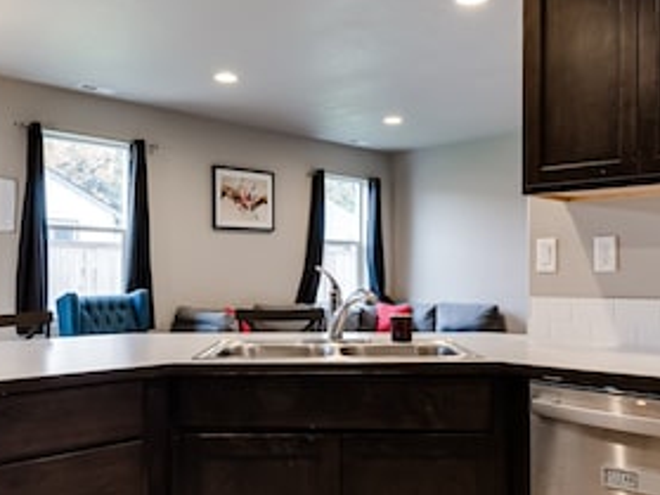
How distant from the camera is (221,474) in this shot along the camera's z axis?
2048 millimetres

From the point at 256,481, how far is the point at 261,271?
530 cm

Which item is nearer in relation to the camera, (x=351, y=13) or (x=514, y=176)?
(x=351, y=13)

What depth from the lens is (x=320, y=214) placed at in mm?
7736

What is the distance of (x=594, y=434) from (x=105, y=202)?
5.26 metres

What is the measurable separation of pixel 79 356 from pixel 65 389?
1.21ft

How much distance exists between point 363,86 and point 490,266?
2.86 m

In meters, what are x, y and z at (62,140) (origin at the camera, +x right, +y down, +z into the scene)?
(-2.16, -0.85, 6.05)

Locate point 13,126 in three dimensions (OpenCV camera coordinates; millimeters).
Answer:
(-2381, -896, 5643)

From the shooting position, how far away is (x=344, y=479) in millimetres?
2031

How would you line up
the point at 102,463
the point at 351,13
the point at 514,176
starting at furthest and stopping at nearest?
the point at 514,176, the point at 351,13, the point at 102,463

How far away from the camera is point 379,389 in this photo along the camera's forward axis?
203 centimetres

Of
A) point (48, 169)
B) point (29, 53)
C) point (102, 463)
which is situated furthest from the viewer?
point (48, 169)

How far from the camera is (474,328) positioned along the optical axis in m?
7.24

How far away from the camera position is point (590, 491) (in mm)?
1804

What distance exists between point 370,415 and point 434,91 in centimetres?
429

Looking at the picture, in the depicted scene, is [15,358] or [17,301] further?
[17,301]

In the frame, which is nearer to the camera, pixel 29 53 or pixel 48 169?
pixel 29 53

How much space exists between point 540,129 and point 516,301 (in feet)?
17.7

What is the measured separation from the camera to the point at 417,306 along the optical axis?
767 centimetres

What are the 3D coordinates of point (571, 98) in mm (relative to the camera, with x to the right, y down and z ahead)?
(738, -450, 2260)

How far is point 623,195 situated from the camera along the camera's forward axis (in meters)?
2.38

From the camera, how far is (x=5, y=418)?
1727 mm
